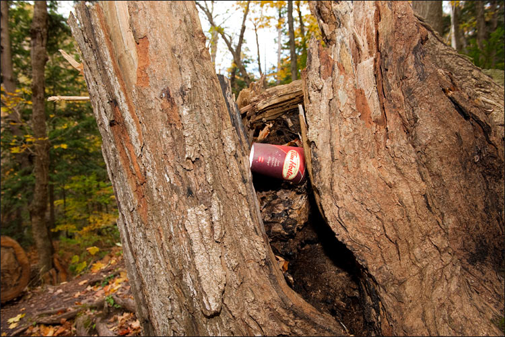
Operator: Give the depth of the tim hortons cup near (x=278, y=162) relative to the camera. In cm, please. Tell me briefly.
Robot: Approximately 62.2 centimetres.
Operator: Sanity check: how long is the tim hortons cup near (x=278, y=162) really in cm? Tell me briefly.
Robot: Roughly 12.0 centimetres at its longest.
